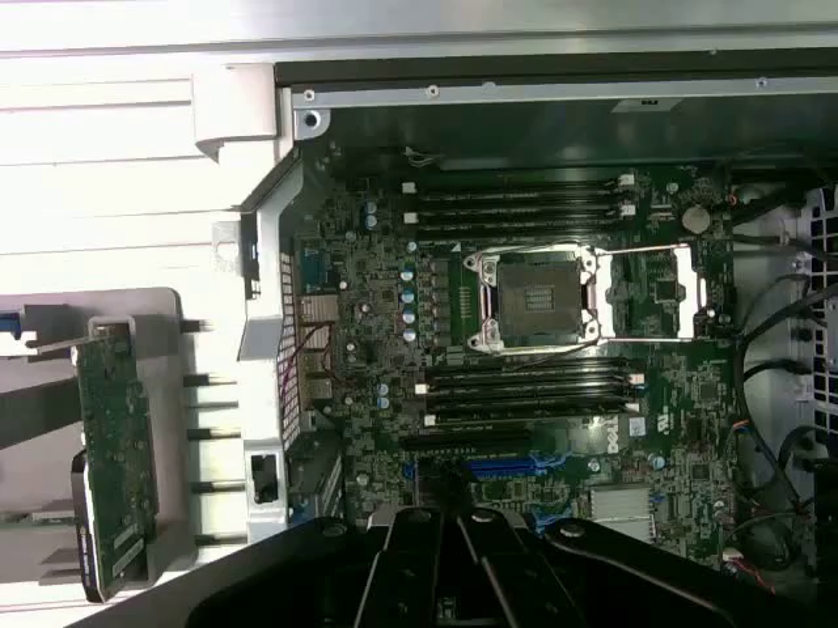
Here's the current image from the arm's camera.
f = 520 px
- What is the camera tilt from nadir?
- 1°.
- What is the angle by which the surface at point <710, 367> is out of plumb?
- 88°.
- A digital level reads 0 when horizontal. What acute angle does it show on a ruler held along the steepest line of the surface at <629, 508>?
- 3°.
